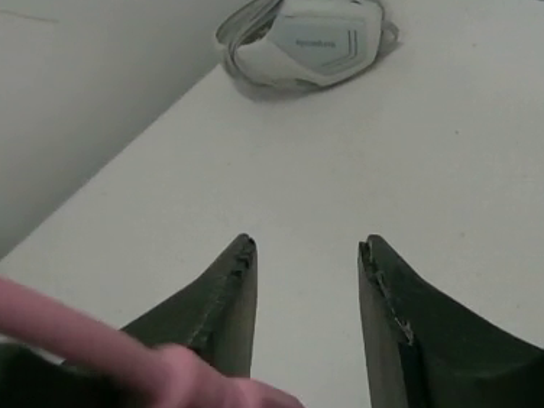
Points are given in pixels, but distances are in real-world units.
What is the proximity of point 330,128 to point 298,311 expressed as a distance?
191 millimetres

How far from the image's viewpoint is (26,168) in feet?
2.52

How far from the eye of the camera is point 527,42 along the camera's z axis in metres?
0.48

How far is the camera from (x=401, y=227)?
1.417 feet

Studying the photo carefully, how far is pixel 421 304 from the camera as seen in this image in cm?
9.7

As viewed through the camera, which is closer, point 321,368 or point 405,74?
point 321,368

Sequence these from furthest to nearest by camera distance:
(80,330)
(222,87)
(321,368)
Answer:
(222,87), (321,368), (80,330)

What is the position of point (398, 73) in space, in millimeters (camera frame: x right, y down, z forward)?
(124, -128, 542)

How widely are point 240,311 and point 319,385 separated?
0.28m

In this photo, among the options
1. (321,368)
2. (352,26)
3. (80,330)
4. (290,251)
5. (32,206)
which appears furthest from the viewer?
(32,206)

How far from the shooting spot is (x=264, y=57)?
0.56m

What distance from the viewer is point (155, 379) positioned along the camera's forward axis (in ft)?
0.21

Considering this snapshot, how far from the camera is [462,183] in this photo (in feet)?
1.40

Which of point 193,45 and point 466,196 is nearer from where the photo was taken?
point 466,196

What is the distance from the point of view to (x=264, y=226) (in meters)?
0.51

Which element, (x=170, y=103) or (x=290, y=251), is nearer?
(x=290, y=251)

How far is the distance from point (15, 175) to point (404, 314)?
29.98 inches

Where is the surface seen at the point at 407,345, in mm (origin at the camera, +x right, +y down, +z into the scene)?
(21, 21, 87)

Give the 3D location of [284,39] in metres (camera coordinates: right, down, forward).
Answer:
(0.012, -0.159, 0.542)

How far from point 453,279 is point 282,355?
13.3cm

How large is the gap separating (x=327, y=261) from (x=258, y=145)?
18.1cm

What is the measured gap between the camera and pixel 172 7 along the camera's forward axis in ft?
2.52

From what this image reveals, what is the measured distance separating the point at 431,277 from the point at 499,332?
319 millimetres
